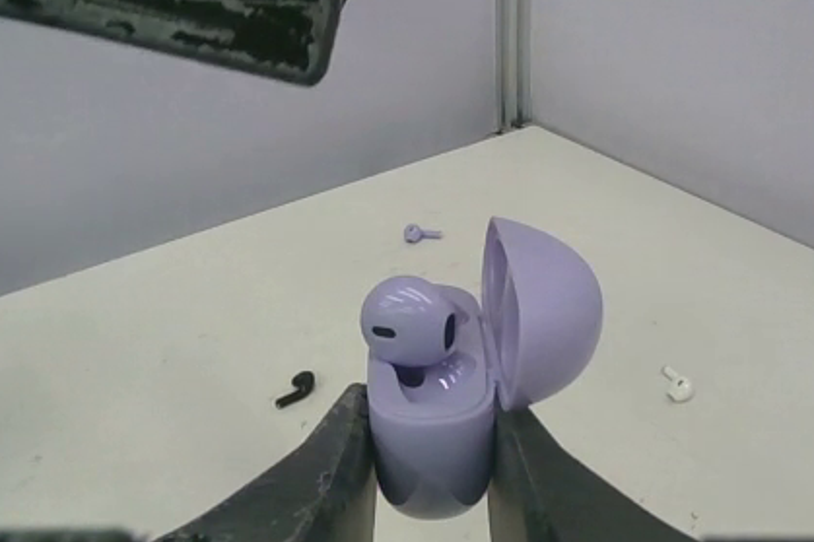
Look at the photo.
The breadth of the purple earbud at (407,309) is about 1.6 cm.
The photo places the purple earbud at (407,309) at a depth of 12.4 cm.
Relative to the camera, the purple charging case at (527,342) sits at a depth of 11.2 cm.
